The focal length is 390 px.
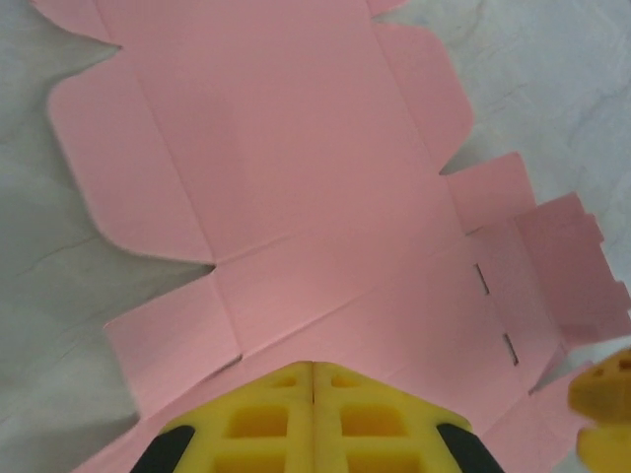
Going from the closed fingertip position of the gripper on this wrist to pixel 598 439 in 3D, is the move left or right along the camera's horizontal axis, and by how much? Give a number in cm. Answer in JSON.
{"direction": "right", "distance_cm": 11.0}

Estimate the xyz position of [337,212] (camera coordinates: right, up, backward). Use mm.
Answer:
(14, 13, -192)

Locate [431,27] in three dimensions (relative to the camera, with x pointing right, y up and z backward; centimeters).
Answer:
(7.9, 13.6, -24.8)

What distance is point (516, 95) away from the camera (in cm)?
27.6

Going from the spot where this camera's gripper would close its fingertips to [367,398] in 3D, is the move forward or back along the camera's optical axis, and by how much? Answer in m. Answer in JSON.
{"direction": "back", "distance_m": 0.021}

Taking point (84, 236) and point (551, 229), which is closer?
point (84, 236)

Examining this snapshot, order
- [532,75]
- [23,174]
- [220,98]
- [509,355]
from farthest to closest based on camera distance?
[532,75]
[509,355]
[220,98]
[23,174]

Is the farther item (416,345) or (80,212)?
(416,345)

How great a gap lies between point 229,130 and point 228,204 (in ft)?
0.113

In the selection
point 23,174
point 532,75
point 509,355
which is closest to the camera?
point 23,174

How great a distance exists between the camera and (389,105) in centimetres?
22.0

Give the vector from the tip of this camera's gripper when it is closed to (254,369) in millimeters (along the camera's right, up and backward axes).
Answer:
(-24, -20, -68)

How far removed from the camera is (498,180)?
0.799ft

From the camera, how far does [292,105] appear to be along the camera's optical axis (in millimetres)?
191

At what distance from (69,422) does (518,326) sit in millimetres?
234

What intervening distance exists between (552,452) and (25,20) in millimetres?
340

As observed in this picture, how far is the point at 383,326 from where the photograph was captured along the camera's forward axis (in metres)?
0.192

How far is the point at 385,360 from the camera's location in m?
0.190

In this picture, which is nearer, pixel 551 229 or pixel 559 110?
pixel 551 229

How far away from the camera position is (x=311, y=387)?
2.99 inches

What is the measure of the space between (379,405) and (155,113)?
0.476 ft

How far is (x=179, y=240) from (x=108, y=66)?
77 millimetres

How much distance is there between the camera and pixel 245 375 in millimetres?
159

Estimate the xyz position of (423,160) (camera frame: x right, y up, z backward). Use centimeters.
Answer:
(6.6, 4.5, -22.4)

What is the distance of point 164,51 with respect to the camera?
0.168 metres

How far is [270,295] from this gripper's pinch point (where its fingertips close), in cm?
8.0

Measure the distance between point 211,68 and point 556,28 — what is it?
0.304 metres
